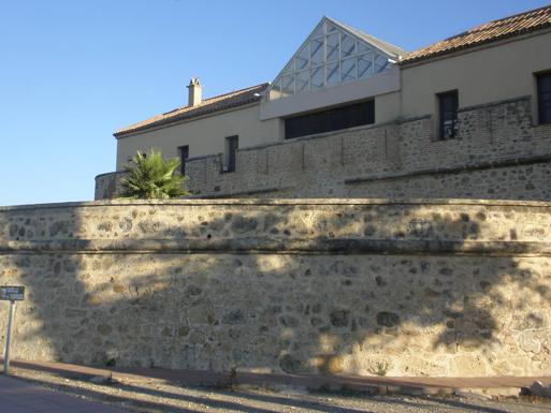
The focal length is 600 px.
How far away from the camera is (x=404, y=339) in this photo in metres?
8.71

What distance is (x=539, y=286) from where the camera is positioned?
9.08 metres

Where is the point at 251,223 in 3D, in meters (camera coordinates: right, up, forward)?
(-0.37, -0.27, 9.31)

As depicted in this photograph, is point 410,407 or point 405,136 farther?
point 405,136

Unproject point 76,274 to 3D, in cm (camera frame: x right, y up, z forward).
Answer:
(-320, -109, 967)

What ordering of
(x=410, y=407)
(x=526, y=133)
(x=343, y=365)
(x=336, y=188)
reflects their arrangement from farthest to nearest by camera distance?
(x=336, y=188), (x=526, y=133), (x=343, y=365), (x=410, y=407)

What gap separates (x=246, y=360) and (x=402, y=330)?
2.30 meters

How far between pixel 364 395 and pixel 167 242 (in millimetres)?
3828

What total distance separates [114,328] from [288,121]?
41.8 ft

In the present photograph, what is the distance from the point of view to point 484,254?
9.04 m

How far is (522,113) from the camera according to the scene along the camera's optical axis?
1499cm

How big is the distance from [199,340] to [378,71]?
38.8 ft

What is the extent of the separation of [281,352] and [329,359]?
2.26 feet

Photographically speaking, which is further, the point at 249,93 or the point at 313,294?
the point at 249,93

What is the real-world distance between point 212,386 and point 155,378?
0.86 m

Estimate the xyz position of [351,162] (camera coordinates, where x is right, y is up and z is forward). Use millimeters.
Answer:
(2285, 1321, 18120)

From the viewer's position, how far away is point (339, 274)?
9.06 metres

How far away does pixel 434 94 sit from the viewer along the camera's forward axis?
16906 millimetres

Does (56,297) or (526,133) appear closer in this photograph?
(56,297)

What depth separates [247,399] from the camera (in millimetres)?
6917

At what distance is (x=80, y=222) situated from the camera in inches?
387

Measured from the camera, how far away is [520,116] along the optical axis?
49.3 ft

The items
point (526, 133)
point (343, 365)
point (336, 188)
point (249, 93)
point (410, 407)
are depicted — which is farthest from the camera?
point (249, 93)
